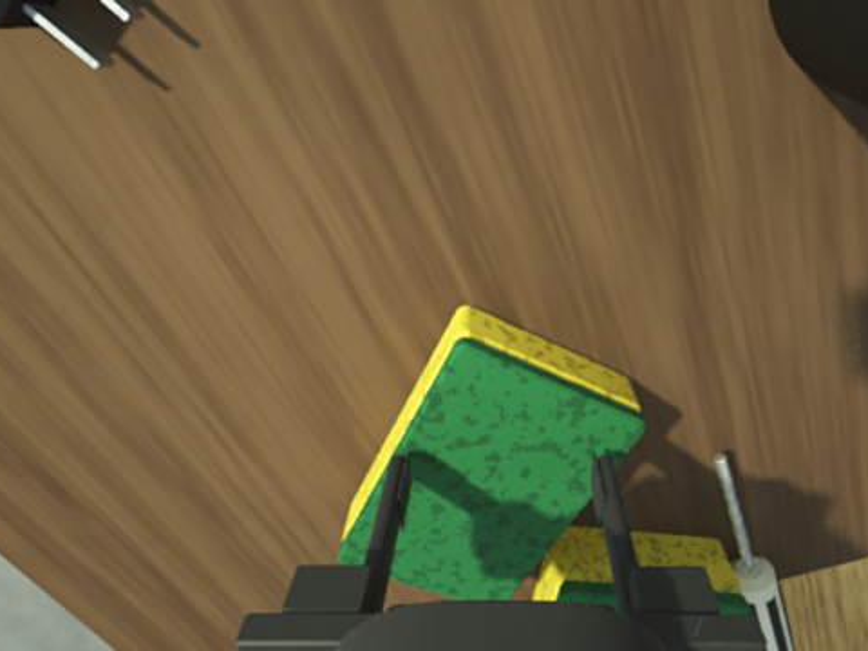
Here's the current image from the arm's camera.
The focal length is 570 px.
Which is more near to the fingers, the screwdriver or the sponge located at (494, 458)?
the sponge

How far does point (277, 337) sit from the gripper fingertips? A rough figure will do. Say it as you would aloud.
seventy-five millimetres

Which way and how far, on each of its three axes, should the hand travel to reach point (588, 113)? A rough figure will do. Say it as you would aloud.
twenty-one millimetres to the right, eighty-five millimetres up, thirty-one millimetres forward

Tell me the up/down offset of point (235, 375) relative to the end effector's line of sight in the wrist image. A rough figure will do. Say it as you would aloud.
eleven millimetres up

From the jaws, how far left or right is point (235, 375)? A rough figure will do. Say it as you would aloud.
eighty millimetres to the left

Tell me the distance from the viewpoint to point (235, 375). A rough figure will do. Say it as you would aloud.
one hundred seventy millimetres

